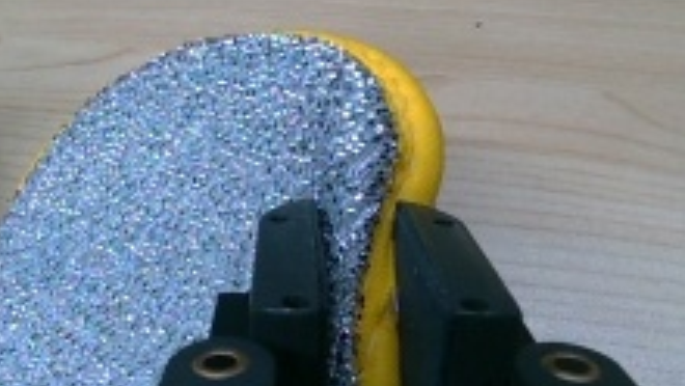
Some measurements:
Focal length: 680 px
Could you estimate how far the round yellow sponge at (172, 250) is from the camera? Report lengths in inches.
The z-distance from the camera to the round yellow sponge at (172, 250) is 5.0 in.
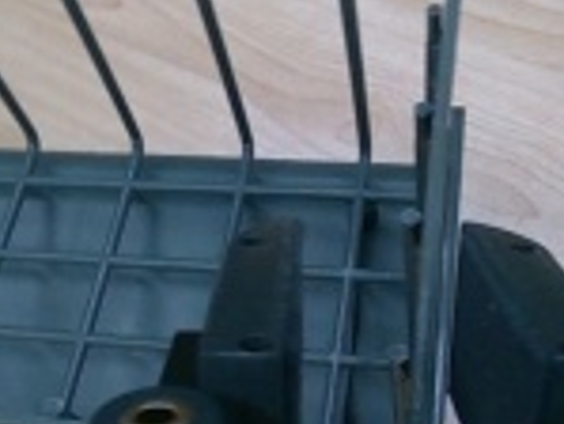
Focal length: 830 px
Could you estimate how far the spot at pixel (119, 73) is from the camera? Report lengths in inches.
The z-distance from the camera to the spot at pixel (119, 73) is 10.9 in.
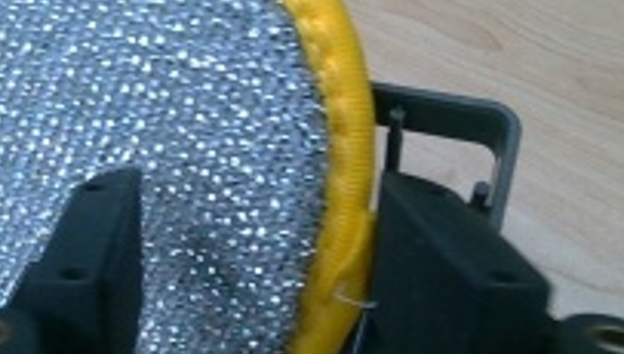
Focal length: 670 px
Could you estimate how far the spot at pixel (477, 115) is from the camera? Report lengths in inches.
The z-distance from the camera to the spot at pixel (477, 115) is 4.7 in.
